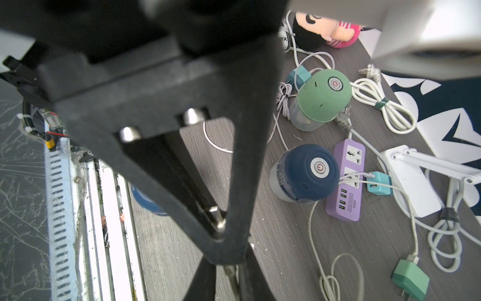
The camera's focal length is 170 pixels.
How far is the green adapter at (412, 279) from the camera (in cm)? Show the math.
Physical size: about 4.9 cm
Edge pixels: (399, 286), (424, 273)
Size in pixels = sqrt((424 - 399)^2 + (286 - 273)^2) = 28 px
Depth = focal length * physical size / size in pixels = 170 * 4.9 / 28 = 29.8 cm
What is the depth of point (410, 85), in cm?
45.8
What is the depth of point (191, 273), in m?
0.293
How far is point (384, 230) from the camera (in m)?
0.346
